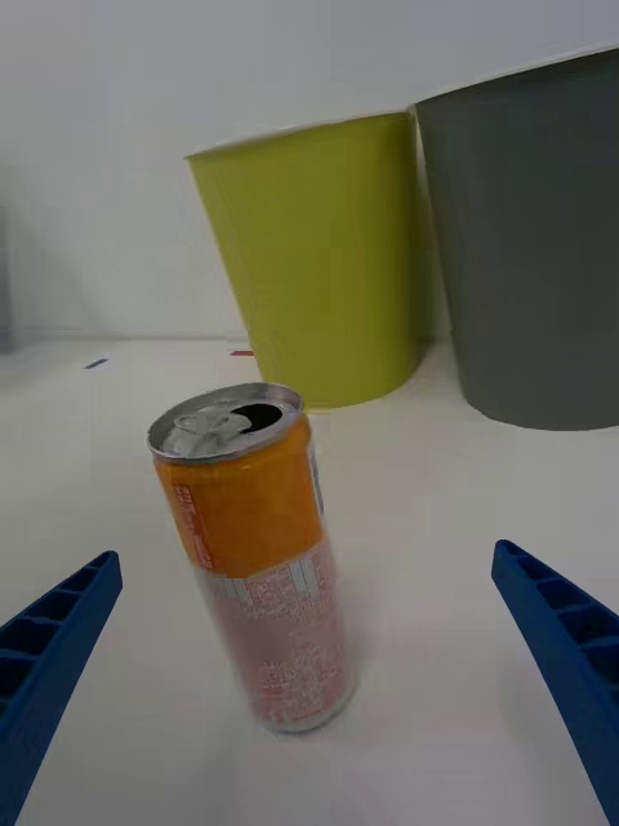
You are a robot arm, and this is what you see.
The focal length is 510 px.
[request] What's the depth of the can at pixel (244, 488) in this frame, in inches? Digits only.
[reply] 5.8
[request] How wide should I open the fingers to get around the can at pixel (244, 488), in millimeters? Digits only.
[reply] 47
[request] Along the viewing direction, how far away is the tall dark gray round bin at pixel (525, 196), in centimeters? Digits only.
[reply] 29.4
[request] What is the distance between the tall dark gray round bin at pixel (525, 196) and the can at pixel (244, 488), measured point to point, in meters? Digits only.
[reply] 0.256
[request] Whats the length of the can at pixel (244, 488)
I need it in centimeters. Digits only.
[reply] 13.7
